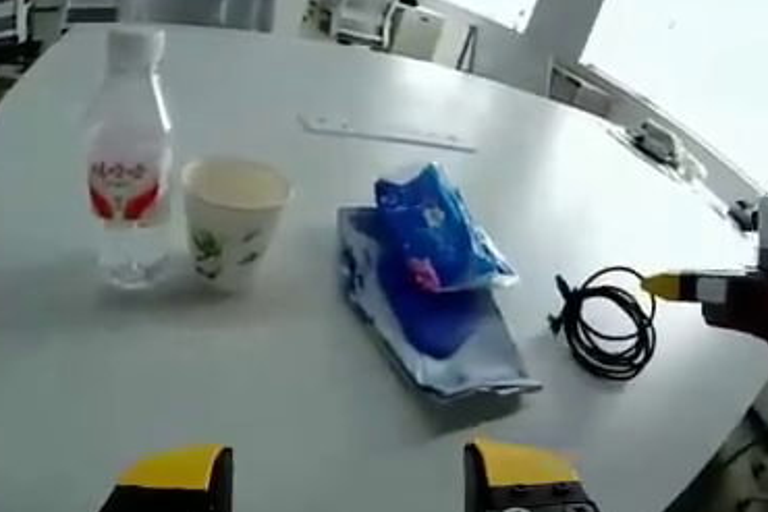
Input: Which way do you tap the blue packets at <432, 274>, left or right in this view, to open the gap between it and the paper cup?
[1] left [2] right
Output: [2] right
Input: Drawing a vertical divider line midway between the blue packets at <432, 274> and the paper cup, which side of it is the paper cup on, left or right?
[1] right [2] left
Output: [2] left
